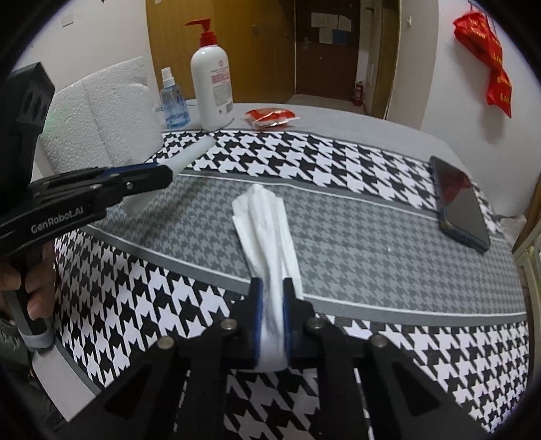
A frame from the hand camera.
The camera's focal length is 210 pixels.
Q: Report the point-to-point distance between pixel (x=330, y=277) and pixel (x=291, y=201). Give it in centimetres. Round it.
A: 8
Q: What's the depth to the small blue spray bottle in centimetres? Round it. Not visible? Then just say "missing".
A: 30
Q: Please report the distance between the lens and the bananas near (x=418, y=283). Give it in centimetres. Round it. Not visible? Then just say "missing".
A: missing
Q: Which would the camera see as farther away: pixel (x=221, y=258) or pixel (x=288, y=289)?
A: pixel (x=221, y=258)
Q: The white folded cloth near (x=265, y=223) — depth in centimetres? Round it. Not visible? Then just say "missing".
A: 14
